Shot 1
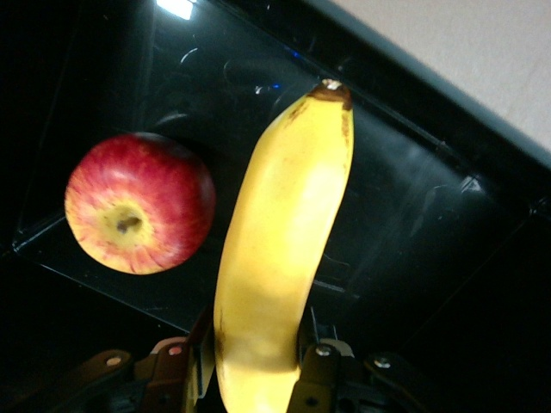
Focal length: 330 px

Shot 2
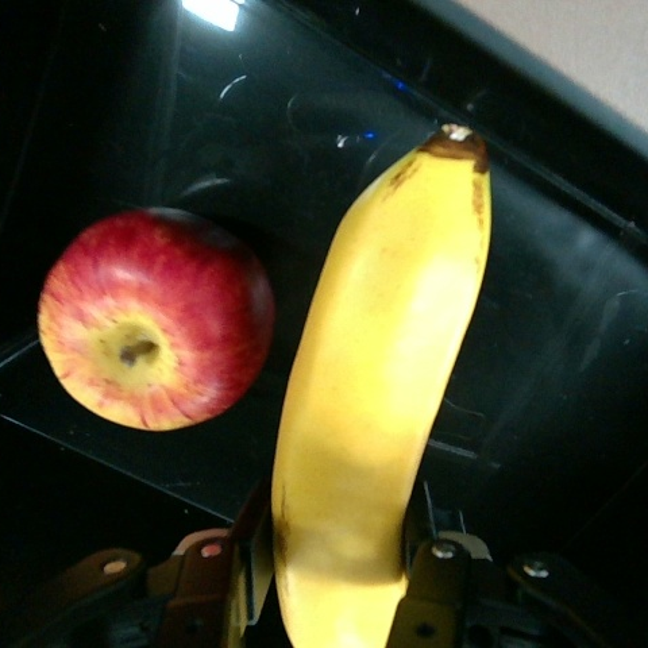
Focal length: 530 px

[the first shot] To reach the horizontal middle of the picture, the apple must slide right.
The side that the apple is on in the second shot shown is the left.
